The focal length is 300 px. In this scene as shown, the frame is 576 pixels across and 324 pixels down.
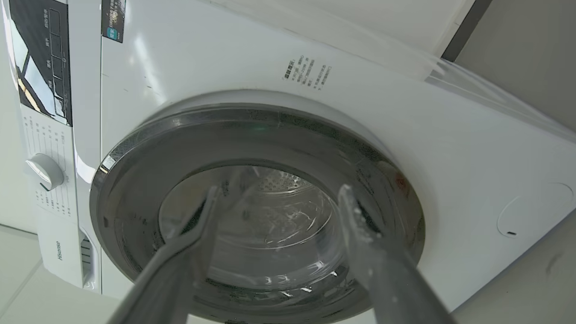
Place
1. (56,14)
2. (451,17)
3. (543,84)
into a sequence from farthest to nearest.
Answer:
(451,17) > (543,84) > (56,14)

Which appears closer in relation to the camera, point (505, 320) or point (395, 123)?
point (395, 123)

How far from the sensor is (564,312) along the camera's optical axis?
457mm

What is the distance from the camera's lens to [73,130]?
1.331 feet

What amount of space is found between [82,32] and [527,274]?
2.581ft

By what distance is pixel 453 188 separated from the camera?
44.9cm

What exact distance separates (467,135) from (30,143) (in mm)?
632

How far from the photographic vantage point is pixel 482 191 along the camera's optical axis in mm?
455

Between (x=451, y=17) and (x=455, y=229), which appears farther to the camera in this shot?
(x=451, y=17)

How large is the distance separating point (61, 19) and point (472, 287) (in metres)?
0.798

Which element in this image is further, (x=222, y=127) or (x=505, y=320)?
(x=505, y=320)

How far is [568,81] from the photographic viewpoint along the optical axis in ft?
1.878

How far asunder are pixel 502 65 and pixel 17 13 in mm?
939

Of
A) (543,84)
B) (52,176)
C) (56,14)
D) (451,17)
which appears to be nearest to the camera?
(56,14)

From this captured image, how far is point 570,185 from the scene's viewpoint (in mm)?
456

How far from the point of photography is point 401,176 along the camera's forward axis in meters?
0.362

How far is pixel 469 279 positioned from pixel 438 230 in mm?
174

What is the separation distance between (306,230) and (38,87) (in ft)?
1.558

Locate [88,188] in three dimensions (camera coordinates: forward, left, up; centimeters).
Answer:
(45.4, 31.9, -4.1)

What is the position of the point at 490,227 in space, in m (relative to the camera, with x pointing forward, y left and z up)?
(0.498, -0.338, -0.110)

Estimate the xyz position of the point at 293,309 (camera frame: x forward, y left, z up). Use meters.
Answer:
(0.579, -0.010, -0.296)

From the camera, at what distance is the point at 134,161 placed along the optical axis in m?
0.359

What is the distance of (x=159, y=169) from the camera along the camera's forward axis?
37.4cm
